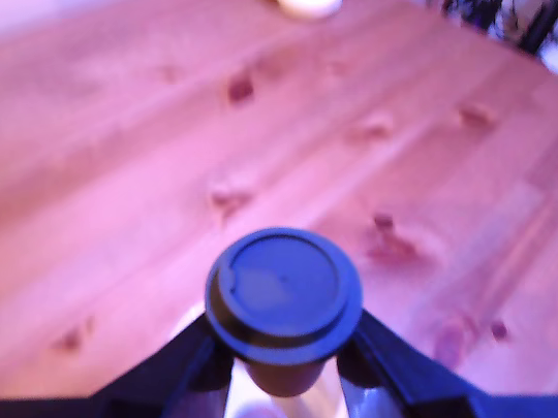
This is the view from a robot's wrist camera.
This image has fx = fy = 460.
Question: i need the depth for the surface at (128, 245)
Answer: 332 millimeters

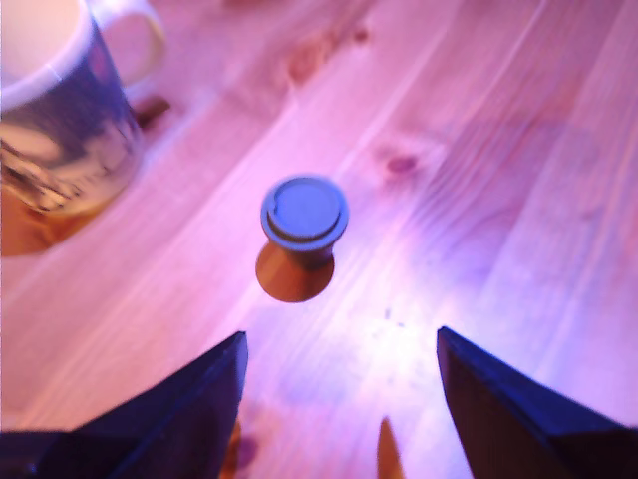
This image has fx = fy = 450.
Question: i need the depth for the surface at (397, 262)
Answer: 212 millimeters

